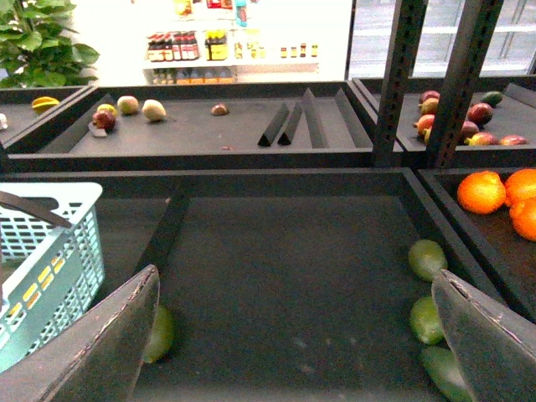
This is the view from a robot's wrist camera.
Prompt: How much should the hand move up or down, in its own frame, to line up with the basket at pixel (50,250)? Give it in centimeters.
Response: Down by 20.1 centimetres.

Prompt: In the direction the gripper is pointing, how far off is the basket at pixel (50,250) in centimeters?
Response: 27.1 centimetres.

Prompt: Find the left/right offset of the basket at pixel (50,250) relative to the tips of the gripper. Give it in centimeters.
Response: Left by 29.6 centimetres.

